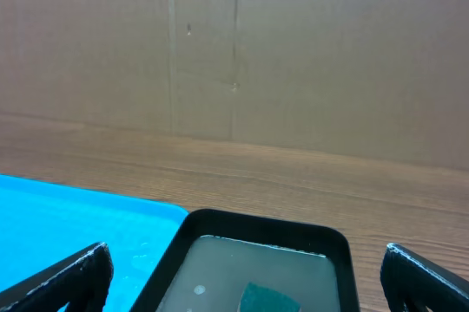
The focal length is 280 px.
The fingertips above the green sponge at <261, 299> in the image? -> Yes
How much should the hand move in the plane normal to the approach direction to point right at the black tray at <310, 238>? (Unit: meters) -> Right: 0.076 meters / down: 0.158 meters
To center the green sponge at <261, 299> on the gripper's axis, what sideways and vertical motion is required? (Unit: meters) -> Right: 0.015 meters / down: 0.153 meters
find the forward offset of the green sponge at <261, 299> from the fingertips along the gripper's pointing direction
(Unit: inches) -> 4.1 inches
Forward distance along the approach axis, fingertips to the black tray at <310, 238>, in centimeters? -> 19.1 centimeters
